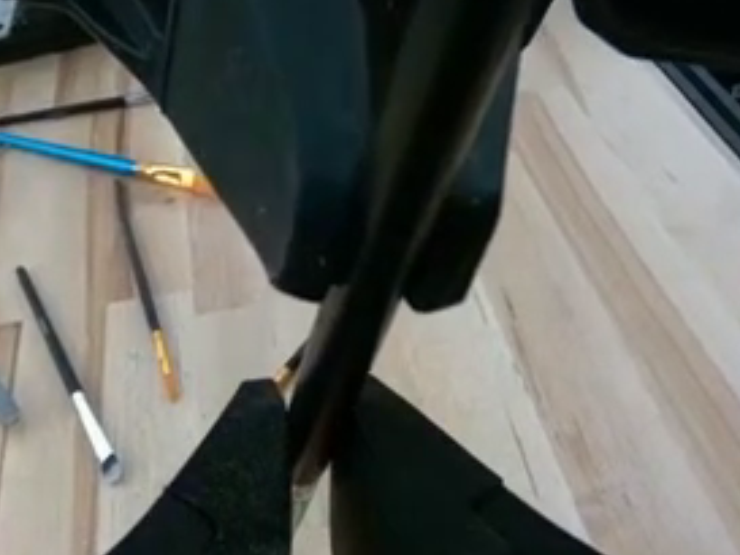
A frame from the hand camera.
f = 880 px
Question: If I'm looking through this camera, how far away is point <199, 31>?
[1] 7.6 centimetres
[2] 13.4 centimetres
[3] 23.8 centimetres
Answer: [1] 7.6 centimetres

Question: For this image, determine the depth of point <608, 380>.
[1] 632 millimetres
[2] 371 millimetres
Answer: [2] 371 millimetres

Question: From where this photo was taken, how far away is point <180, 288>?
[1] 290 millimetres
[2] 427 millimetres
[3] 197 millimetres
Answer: [2] 427 millimetres

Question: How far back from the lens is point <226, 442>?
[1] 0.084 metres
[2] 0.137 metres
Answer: [1] 0.084 metres

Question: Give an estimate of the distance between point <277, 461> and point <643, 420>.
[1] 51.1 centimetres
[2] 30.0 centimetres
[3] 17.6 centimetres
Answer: [2] 30.0 centimetres

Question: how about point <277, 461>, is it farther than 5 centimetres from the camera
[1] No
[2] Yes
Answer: [2] Yes

